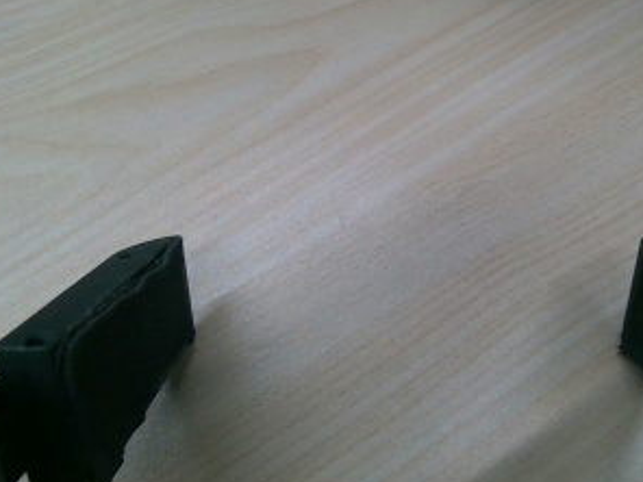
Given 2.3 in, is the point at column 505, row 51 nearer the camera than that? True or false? false
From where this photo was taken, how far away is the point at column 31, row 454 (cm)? approx. 6.3 cm
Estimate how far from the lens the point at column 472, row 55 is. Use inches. approx. 5.1 in
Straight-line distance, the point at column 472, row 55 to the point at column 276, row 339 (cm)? approx. 9.5 cm
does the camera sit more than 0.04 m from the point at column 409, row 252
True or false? true
